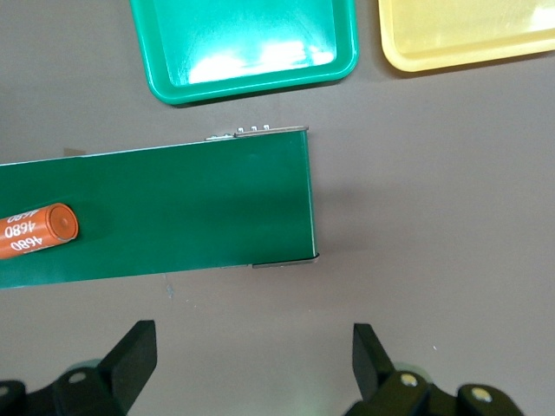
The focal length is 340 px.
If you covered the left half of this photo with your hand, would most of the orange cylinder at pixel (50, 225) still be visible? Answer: No
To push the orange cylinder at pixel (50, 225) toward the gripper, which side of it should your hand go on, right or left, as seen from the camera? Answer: Left
